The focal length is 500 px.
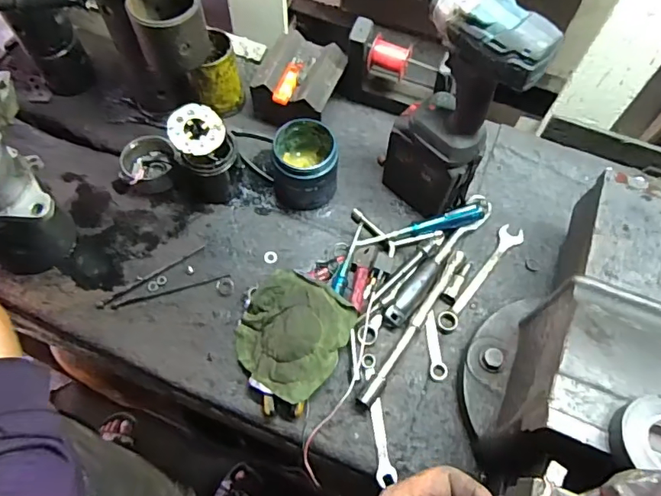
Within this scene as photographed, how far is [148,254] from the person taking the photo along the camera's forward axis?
0.728 metres

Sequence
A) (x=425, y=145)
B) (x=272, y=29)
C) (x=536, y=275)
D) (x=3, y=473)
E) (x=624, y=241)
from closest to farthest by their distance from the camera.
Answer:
(x=3, y=473)
(x=624, y=241)
(x=425, y=145)
(x=536, y=275)
(x=272, y=29)

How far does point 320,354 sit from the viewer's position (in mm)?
616

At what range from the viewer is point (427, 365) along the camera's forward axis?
649mm

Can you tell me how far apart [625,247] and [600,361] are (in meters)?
0.222

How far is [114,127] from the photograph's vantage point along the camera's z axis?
2.702ft

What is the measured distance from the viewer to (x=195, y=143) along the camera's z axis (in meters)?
0.661

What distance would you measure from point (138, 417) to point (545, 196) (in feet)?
3.937

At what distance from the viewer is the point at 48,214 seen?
60.1 centimetres

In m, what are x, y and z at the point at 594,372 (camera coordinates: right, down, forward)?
(0.208, 0.098, 0.394)

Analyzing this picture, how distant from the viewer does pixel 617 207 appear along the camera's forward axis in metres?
0.591

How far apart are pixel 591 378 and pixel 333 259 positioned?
0.381 metres

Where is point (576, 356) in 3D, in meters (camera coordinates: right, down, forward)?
(0.198, 0.087, 0.401)

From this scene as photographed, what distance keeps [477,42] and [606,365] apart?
0.312 metres

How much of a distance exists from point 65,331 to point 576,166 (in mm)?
802

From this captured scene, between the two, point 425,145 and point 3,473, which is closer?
point 3,473

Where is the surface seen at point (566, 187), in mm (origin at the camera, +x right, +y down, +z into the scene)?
(373, -96, 788)

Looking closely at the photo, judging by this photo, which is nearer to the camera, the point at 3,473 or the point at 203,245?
the point at 3,473

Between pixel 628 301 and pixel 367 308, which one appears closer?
pixel 628 301

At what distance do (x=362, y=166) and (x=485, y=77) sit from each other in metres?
0.308

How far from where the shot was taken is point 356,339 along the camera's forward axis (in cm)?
65.1

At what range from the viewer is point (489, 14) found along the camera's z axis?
1.532 ft

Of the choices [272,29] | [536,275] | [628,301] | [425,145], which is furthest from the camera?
[272,29]
